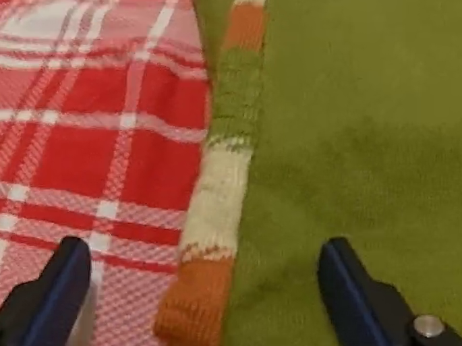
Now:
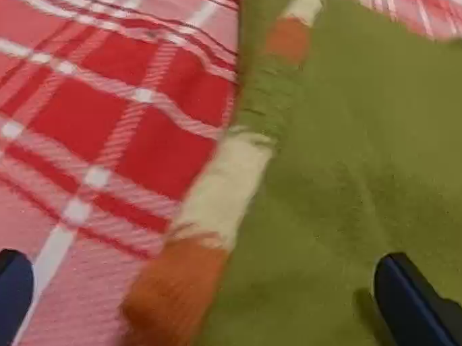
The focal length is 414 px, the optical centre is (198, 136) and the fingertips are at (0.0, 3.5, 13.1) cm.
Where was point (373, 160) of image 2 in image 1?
[355, 122]
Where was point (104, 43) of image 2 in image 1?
[77, 81]
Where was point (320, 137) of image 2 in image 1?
[295, 118]
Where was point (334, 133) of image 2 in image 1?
[309, 109]
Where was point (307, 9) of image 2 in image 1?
out of view
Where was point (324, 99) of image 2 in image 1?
[292, 77]
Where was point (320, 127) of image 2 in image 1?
[293, 107]
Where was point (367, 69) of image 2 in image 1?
[328, 30]
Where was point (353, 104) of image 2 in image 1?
[321, 72]
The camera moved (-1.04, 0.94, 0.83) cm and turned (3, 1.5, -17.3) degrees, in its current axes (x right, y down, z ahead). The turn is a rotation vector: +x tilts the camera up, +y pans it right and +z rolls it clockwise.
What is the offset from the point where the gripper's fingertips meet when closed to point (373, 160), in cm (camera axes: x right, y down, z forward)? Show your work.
In image 1: (355, 122)
Lens distortion: too large to triangulate
Estimated depth ~ 14.0 cm
Right of the camera ~ 6.3 cm
Down from the camera ~ 0.9 cm
Offset = (right, down, depth) - fingertips = (6.3, 0.9, 14.0) - (0.0, 3.5, 13.1) = (6.3, -2.6, 0.9) cm
Between the fingers? no
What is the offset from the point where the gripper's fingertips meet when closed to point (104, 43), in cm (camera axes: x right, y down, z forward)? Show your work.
In image 1: (77, 81)
Lens distortion: small
Without the rotation = (77, 81) rotated by (-3, -1.5, 17.3) degrees = (85, 67)
Parallax in y = 67 - 43 = 24 px
Pixels from centre = 67 - 136 = -69 px
Depth = (focal length * move down - pixels from centre * move ahead) / parallax = (414 * 0.94 - (-69) * 0.83) / 24 = (389.16 - (-57.27)) / 24 = 446.43 / 24 = 18.6 cm
Right of the camera ~ -4.4 cm
Down from the camera ~ -4.3 cm
Offset = (right, down, depth) - fingertips = (-4.4, -4.3, 18.6) - (0.0, 3.5, 13.1) = (-4.4, -7.8, 5.5) cm
Between the fingers? no
